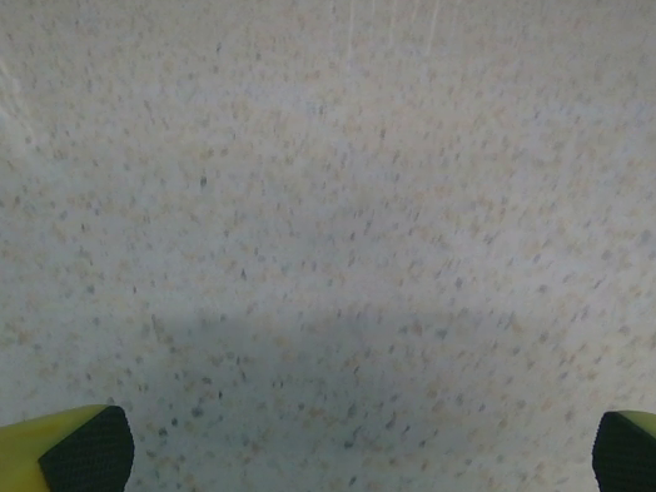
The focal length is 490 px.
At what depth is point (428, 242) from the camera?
0.714 feet

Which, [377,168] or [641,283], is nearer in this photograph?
[641,283]

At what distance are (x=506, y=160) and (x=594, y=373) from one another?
118 mm

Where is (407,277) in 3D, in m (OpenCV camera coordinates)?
(0.034, 0.013, 0.206)

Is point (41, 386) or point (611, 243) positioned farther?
point (611, 243)

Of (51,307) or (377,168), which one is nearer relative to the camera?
(51,307)

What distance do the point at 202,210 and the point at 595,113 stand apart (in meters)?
0.23

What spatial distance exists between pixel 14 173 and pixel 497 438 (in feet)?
0.79

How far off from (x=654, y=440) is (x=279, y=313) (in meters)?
0.14

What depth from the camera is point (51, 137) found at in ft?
0.83

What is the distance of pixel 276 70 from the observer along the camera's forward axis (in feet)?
0.96

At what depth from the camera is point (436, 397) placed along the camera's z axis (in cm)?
17.5

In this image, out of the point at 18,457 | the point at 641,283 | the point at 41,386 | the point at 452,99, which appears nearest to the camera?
the point at 18,457

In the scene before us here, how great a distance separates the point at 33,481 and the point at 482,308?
0.17 m

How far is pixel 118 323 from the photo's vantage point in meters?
0.19

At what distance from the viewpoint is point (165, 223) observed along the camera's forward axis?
22.1 cm

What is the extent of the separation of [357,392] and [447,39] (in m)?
0.25

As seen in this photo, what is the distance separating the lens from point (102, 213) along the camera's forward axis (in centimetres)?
22.4

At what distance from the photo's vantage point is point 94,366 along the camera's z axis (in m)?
0.18

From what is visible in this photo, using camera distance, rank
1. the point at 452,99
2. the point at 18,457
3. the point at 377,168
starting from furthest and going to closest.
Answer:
the point at 452,99
the point at 377,168
the point at 18,457

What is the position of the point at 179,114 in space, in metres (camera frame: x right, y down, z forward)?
(-0.079, -0.071, 0.267)

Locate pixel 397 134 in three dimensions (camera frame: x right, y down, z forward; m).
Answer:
(0.038, -0.060, 0.262)

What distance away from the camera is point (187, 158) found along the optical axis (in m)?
0.25
